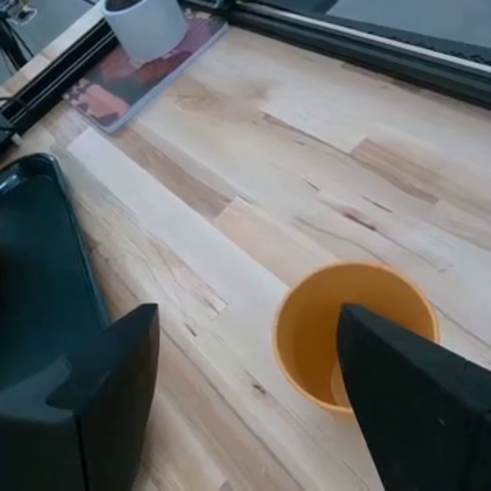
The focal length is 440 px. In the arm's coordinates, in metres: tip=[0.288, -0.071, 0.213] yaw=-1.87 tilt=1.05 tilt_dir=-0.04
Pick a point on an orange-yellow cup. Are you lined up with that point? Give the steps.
Orange-yellow cup: pixel (364, 284)
Spot straight below the gripper: (374, 475)
Gap right in the picture: about 0.023 m (measured in the arm's xy plane; from this camera angle, the point appears left of the landing spot)
Gap up in the picture: about 0.080 m
Picture right, in the arm's axes = (cos(yaw), sin(yaw)) = (cos(-1.87), sin(-1.87)) = (-0.295, -0.956)
Picture up, in the arm's axes = (-sin(yaw), cos(yaw)) = (0.956, -0.295)
Move = gap right * picture right + gap up * picture up = 0.023 * (-0.295, -0.956) + 0.080 * (0.956, -0.295) = (0.070, -0.046) m
Goal = tip + move = (0.288, -0.071) + (0.070, -0.046) = (0.358, -0.117) m
Length of the move = sqrt(0.070^2 + (-0.046)^2) = 0.084 m
Lined up (within 0.02 m)? 0.084 >= 0.02, so no
